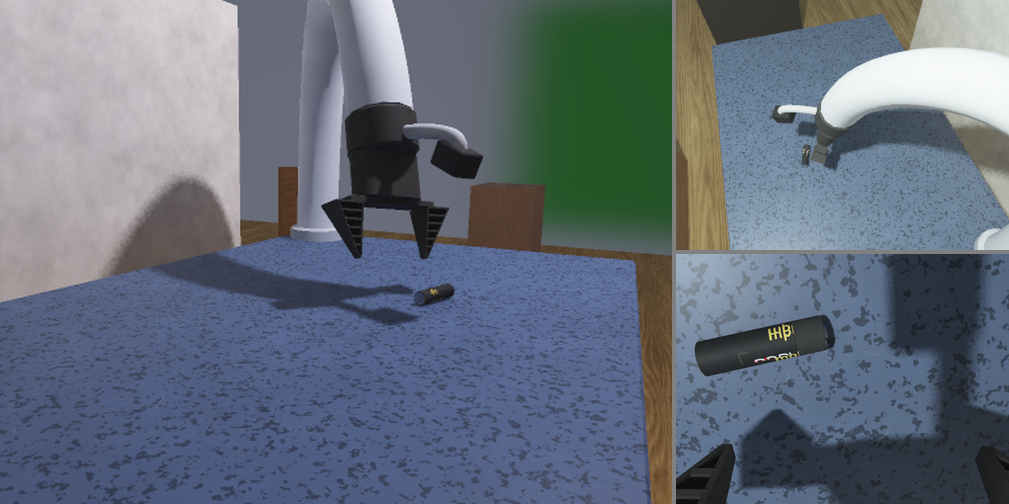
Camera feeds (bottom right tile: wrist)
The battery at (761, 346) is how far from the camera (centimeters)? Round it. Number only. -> 11
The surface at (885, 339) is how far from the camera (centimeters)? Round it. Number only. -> 13
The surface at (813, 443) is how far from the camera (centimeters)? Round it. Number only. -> 15
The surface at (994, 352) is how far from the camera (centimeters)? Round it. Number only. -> 14
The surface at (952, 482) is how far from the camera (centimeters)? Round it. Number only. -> 17
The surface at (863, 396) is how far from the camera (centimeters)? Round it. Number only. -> 14
